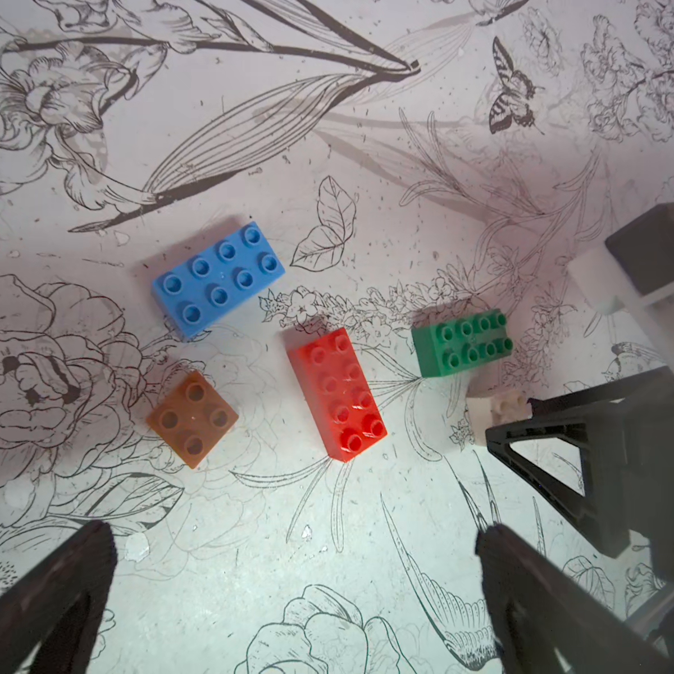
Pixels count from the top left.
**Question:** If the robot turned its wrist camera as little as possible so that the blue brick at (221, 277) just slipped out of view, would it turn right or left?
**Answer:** right

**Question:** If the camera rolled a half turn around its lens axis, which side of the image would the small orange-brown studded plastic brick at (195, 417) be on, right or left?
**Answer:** right

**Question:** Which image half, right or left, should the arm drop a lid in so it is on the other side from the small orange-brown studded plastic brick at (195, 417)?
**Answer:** right

